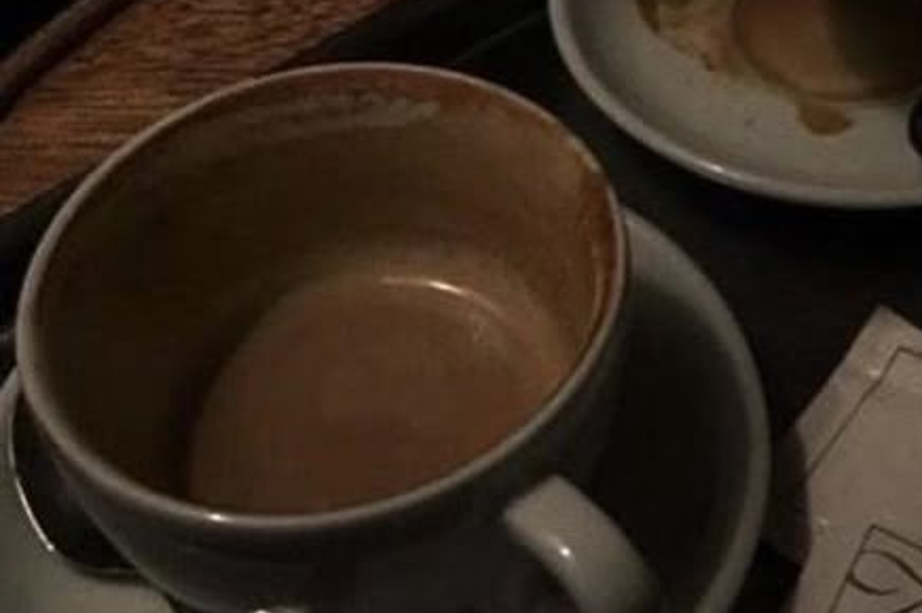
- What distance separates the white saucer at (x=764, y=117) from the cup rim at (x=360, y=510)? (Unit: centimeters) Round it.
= 20
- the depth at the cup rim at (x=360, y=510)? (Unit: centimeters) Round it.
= 52
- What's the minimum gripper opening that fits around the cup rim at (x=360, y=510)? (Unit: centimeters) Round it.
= 11
